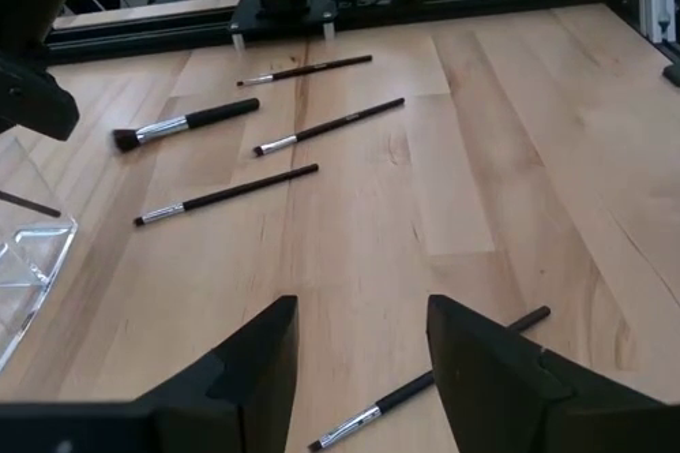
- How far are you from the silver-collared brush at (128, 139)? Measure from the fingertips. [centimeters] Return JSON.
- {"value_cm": 35.2}
